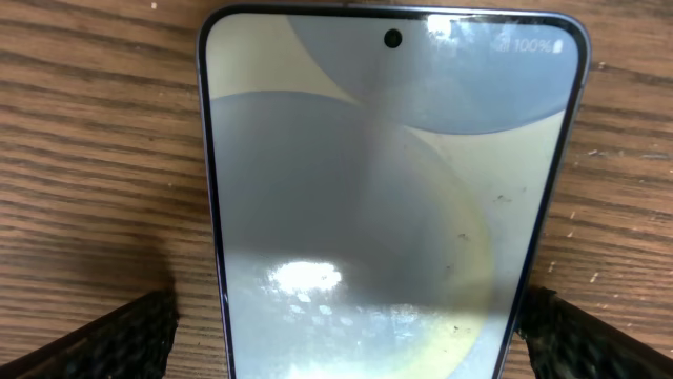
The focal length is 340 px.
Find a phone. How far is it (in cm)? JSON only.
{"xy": [389, 111], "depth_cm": 7.4}
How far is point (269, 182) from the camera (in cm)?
8.0
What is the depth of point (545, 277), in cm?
9.3
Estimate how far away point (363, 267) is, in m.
0.088
